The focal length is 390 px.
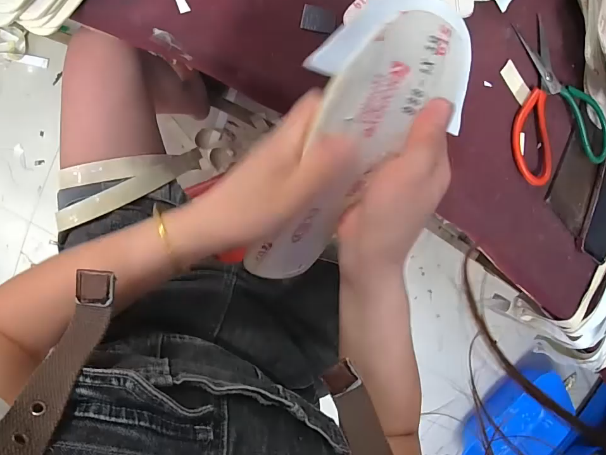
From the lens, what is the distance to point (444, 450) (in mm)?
1370

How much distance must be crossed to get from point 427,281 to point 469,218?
32.69 inches

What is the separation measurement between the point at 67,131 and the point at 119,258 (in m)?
0.25

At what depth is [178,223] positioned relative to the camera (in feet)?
0.80

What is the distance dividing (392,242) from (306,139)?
0.276 ft

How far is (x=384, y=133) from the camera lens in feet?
0.79

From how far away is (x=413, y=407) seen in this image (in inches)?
12.56

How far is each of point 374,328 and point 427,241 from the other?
94.4cm

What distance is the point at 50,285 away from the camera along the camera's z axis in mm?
231

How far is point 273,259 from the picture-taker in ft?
1.02

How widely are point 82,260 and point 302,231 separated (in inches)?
6.40

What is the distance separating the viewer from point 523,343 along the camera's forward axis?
1.31m

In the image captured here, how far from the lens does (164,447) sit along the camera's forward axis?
0.16 meters

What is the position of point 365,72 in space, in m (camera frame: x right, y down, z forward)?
(0.041, -0.090, 0.216)

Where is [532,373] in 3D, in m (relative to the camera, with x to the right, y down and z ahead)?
(1.028, 0.566, 1.374)

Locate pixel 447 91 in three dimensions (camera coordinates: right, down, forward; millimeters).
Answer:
(100, -89, 235)

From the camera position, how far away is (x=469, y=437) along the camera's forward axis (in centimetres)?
136.6
